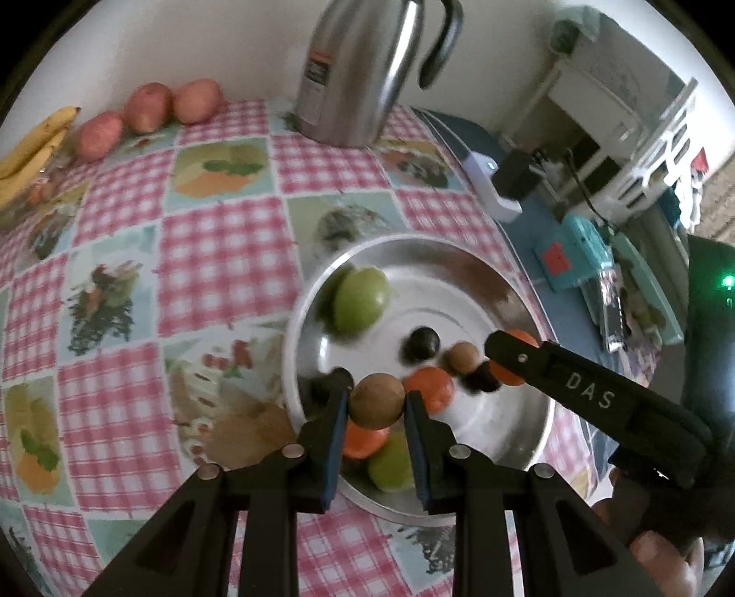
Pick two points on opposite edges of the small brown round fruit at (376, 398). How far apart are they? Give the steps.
Physical span ≈ 2.4 cm
Edges: (376, 373), (376, 430)
Span in pixels = 430 - 373 = 57 px
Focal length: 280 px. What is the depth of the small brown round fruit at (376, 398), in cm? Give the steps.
Depth = focal length × physical span / span in pixels = 280 × 2.4 / 57 = 11.8 cm
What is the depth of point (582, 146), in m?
0.428
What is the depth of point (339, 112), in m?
0.262
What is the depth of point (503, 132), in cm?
50.6
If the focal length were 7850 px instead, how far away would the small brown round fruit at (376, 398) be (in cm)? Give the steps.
Depth = focal length × physical span / span in pixels = 7850 × 2.4 / 57 = 330.5 cm
